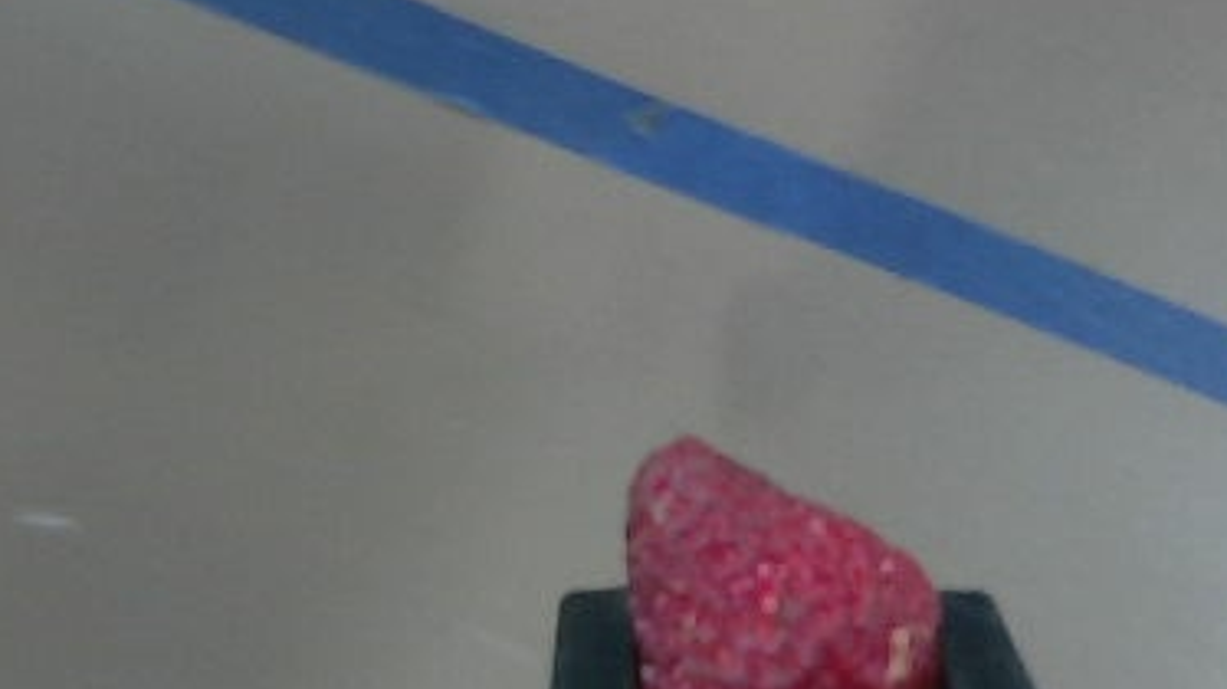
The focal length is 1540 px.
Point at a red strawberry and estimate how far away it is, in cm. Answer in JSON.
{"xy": [785, 621], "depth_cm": 13.1}
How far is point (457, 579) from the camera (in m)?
0.196
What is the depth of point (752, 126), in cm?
17.9
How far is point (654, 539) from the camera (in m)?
0.141
